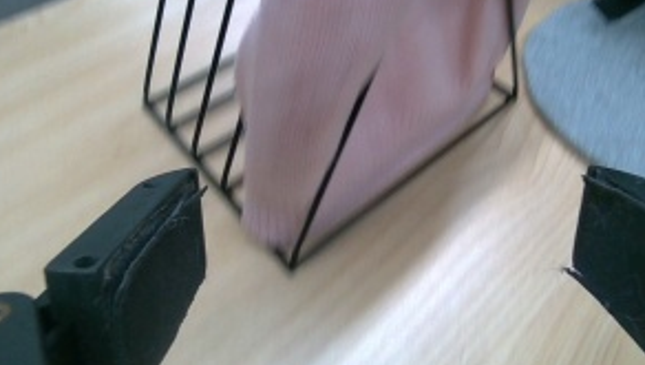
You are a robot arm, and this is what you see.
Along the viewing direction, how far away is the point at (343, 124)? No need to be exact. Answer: 189 millimetres.
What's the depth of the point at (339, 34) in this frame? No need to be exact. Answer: Somewhere near 140 millimetres.
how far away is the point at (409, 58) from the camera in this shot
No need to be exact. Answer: Approximately 230 millimetres.
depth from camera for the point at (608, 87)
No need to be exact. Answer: 314 millimetres or so.
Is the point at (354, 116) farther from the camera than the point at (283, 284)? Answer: no
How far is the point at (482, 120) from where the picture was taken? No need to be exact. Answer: 301 millimetres from the camera.
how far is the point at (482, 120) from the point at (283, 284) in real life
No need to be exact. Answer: Roughly 163 millimetres.
